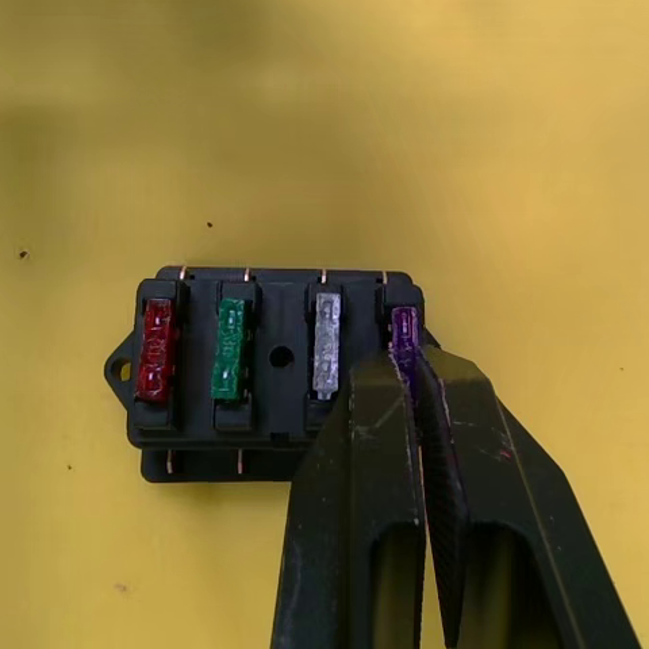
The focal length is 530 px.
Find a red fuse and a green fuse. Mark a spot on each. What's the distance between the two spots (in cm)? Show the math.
Red fuse: pixel (160, 334), depth: about 11.7 cm
Green fuse: pixel (229, 368), depth: about 11.5 cm
Difference in the image plane: about 1.7 cm
Depth difference = 11.7 - 11.5 = 0.2 cm
Total distance = sqrt(difference in the image plane^2 + depth difference^2) = sqrt(1.7^2 + 0.2^2) = 1.7 cm
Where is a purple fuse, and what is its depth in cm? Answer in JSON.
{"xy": [406, 318], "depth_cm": 11.3}
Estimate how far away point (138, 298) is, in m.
0.12
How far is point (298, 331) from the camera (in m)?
0.12
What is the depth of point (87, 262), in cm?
14.1
